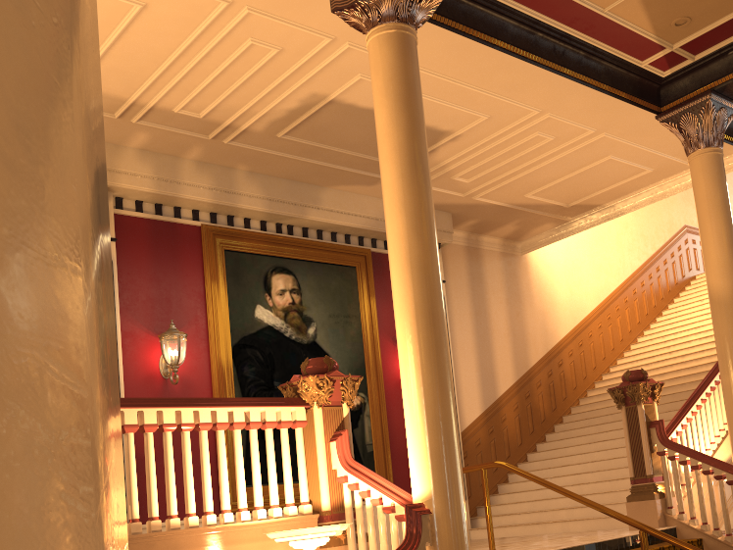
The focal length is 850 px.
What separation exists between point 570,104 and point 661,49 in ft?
4.63

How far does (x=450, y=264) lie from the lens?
13427mm

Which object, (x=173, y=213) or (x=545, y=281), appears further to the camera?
(x=545, y=281)

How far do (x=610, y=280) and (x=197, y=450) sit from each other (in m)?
9.24

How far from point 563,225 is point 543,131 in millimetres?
3689

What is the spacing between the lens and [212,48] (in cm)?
817

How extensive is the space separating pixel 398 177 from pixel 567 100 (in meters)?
4.38

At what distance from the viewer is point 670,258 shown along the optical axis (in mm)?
17503

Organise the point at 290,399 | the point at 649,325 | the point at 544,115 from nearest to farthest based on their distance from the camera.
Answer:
the point at 290,399, the point at 544,115, the point at 649,325

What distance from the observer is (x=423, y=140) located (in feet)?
20.0

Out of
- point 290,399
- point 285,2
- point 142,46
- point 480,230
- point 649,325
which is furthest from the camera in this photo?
point 649,325

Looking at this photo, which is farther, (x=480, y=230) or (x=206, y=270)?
(x=480, y=230)

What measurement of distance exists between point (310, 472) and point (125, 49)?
4.15 metres

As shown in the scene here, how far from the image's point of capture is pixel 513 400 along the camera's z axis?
1345 centimetres

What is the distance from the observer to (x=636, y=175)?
12.0 meters

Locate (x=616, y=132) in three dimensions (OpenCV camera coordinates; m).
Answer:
(3.06, -1.75, 10.56)

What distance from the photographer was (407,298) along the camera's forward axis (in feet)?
18.8

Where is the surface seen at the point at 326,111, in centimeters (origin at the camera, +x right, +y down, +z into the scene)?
(-42, -170, 946)

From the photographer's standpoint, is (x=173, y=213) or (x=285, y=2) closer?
(x=285, y=2)

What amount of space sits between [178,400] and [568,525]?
247 inches

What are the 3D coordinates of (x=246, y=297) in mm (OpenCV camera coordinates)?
(-1446, 291, 10711)

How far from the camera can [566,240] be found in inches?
608

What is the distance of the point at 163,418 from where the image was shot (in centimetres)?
580
